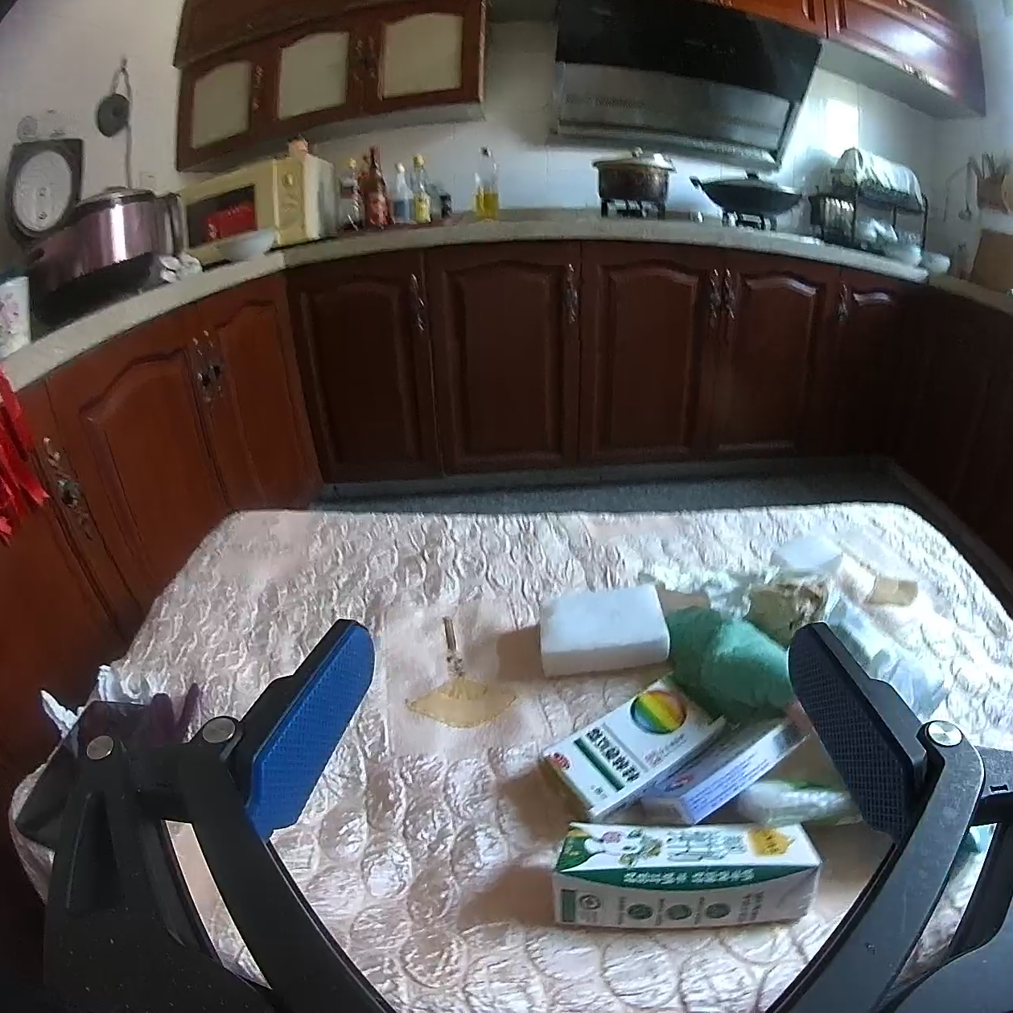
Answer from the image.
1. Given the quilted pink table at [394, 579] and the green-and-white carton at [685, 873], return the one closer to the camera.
The green-and-white carton.
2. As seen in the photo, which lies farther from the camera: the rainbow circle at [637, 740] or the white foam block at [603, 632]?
The white foam block.
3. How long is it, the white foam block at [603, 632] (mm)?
Roughly 84 mm.
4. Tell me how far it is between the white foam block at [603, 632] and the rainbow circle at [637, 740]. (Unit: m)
Roughly 0.085 m.
